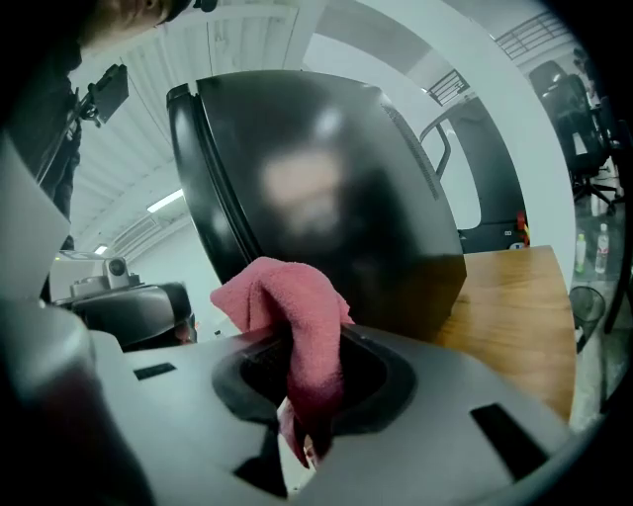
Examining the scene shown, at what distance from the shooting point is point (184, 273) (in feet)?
8.937

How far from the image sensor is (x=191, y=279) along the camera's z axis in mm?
2769

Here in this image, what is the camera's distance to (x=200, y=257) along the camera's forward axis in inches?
114.45

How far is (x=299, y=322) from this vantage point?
7.7 cm

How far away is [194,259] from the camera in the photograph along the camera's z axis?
9.342 feet

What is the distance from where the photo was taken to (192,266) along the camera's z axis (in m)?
2.808

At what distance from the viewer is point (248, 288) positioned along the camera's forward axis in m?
0.099

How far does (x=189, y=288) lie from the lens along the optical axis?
2.745m

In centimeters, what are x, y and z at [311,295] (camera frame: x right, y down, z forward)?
(-0.2, 2.6, 8.5)

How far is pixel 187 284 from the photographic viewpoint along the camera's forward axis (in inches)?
107.49
